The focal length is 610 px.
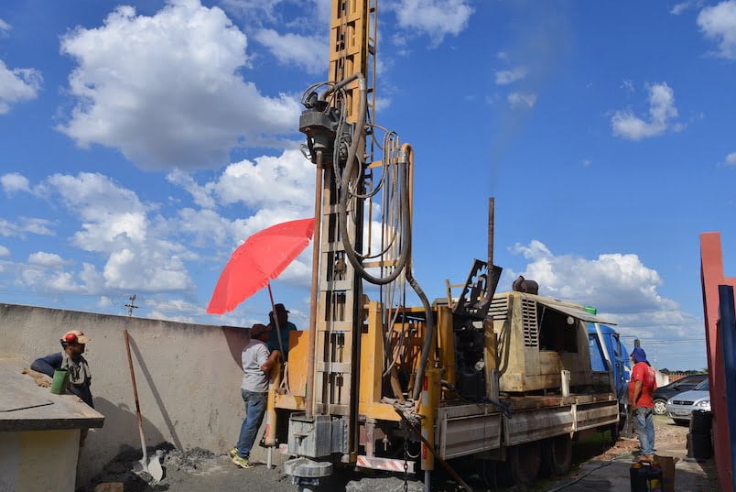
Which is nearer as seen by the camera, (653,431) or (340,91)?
(340,91)

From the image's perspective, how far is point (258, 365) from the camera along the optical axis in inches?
293

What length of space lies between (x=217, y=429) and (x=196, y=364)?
0.91 metres

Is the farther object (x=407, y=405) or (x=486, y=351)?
(x=486, y=351)

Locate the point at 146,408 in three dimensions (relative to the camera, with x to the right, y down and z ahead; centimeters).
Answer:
(-260, 190, 714)

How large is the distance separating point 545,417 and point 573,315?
1.76m

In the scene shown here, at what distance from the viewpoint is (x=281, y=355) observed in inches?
290

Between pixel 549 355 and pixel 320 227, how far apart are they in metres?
4.69

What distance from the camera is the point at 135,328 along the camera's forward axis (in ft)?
23.4

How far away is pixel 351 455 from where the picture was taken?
6.13 metres

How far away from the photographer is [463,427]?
6402 millimetres

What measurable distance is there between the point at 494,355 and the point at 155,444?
4203 millimetres

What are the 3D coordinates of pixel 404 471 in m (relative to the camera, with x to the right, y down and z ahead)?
(0.35, 2.16, 5.91)

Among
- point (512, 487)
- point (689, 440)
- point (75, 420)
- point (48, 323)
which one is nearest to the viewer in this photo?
point (75, 420)

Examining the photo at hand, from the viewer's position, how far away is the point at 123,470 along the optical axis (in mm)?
6543

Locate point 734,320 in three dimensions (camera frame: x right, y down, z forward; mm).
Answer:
(3566, 721, 6063)

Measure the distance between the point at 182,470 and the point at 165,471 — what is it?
214mm

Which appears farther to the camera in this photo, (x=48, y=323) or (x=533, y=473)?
(x=533, y=473)

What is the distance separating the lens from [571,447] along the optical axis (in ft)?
31.6

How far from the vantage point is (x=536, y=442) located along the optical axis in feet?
27.9

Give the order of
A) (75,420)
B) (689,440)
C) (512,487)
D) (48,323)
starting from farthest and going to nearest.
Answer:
(689,440)
(512,487)
(48,323)
(75,420)

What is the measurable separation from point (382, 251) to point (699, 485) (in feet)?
17.2

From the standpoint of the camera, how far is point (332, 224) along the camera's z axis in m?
6.64
